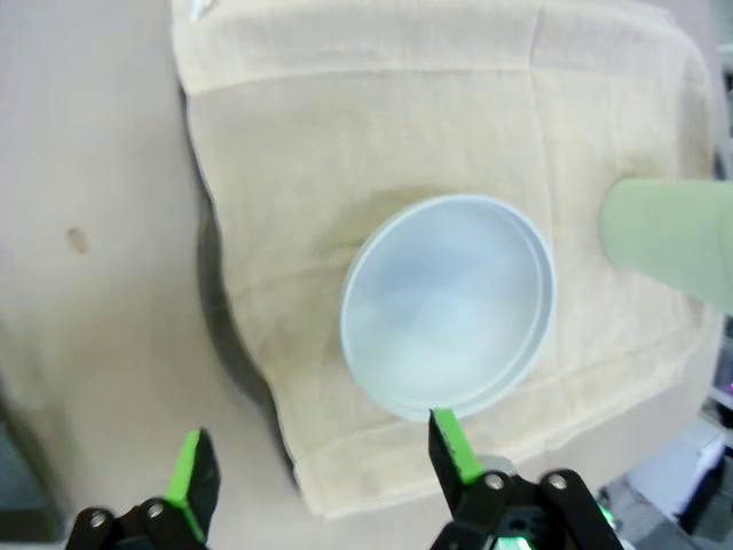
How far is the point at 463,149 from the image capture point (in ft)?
0.726

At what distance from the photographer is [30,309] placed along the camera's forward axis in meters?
0.193

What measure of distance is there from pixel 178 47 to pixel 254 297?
12.7cm

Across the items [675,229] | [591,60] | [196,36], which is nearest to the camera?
[196,36]

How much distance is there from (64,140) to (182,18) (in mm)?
92

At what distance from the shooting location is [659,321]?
0.294m

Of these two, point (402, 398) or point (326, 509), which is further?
point (326, 509)

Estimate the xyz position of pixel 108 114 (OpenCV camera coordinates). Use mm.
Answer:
(-132, -90, 180)

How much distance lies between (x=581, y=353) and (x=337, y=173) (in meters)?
0.222

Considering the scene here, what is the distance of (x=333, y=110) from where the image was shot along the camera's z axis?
19.6 centimetres

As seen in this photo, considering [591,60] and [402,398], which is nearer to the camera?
[402,398]

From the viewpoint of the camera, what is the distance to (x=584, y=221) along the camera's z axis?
10.03 inches

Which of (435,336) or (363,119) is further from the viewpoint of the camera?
(435,336)

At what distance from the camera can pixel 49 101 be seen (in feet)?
0.550

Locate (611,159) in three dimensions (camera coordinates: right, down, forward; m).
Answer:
(0.181, -0.089, 0.250)

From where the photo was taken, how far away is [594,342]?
0.924ft

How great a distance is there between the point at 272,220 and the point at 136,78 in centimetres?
10.9

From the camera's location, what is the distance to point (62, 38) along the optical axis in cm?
15.9

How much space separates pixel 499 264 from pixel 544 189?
6.9cm

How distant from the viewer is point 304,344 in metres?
0.220

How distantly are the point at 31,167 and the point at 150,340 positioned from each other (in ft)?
0.405

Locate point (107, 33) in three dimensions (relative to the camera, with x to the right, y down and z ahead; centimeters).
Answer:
(-13.6, -13.5, 16.6)

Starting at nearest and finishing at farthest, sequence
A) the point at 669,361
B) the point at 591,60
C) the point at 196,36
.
the point at 196,36 → the point at 591,60 → the point at 669,361
